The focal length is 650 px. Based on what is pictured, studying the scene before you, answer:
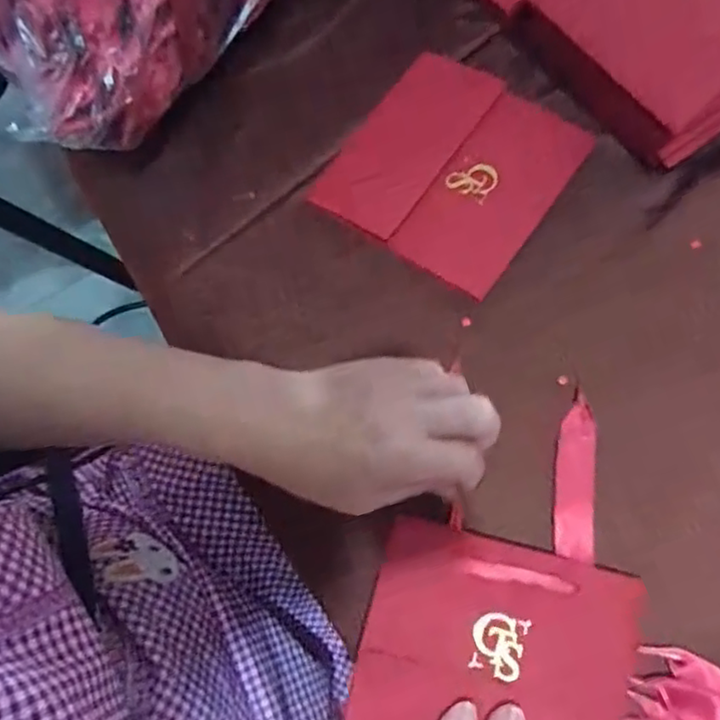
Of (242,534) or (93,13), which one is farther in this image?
(242,534)

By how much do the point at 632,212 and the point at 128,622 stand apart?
0.387 meters

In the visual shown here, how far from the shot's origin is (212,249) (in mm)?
444

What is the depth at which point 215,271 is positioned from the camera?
1.444 ft

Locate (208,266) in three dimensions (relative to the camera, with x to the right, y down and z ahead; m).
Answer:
(-0.099, -0.062, 0.443)

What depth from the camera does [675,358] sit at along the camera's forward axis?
1.203ft

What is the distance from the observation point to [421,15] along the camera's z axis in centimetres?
45.3

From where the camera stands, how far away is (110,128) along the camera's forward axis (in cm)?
40.3

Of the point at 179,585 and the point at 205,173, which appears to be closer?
the point at 179,585

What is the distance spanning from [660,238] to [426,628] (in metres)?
0.273

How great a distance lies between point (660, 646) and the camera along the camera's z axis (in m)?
0.326

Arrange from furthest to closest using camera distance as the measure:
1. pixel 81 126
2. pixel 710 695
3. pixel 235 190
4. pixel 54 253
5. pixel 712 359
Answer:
pixel 54 253, pixel 235 190, pixel 81 126, pixel 712 359, pixel 710 695

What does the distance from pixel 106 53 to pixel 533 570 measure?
37.8 centimetres

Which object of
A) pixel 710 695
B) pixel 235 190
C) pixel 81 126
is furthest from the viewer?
pixel 235 190

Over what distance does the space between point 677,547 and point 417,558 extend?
14.5cm

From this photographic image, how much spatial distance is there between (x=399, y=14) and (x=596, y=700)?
45.0cm

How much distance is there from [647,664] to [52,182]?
1.053 m

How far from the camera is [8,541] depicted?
29.0 cm

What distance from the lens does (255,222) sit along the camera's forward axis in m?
0.441

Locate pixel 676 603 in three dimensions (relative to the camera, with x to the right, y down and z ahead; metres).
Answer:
(0.171, 0.131, 0.332)

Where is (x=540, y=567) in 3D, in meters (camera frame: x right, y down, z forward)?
(0.097, 0.112, 0.338)

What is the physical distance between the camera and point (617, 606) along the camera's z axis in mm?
333

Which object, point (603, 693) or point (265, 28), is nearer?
point (603, 693)
